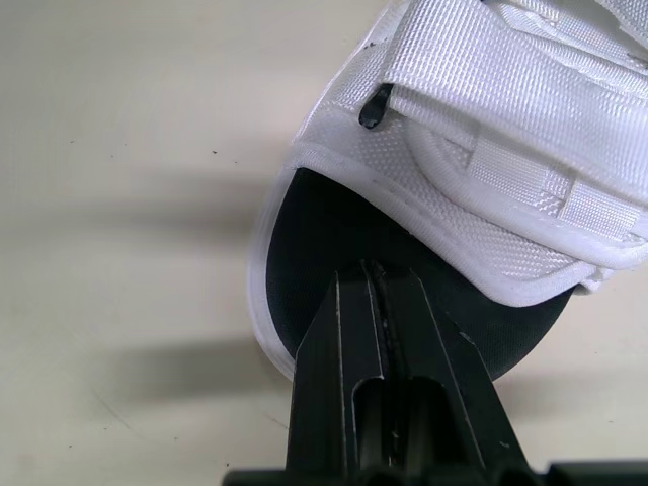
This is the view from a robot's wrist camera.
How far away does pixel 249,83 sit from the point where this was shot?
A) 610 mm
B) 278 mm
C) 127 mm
C)

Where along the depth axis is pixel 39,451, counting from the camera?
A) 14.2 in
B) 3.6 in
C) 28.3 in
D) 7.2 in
B)

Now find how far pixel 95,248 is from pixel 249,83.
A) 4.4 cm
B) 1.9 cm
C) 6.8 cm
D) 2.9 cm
C)

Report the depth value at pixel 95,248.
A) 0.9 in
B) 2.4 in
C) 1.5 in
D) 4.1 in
D)

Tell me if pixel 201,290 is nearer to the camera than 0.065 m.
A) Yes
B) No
B)

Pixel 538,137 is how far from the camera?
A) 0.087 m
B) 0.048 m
A)

